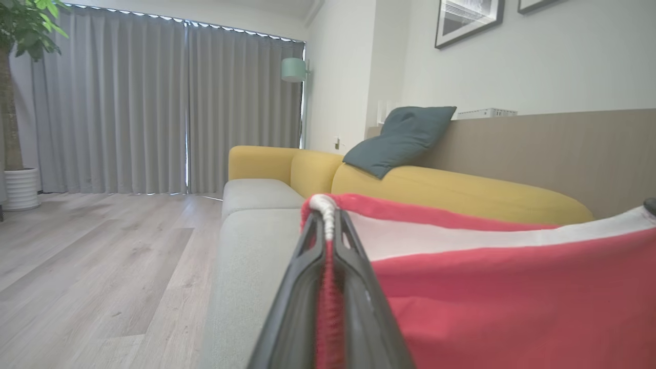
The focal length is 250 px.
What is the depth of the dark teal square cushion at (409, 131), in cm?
108.3
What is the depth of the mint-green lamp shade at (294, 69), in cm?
293.0
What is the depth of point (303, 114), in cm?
350.0
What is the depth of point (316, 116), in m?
2.890
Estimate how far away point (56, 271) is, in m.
1.248
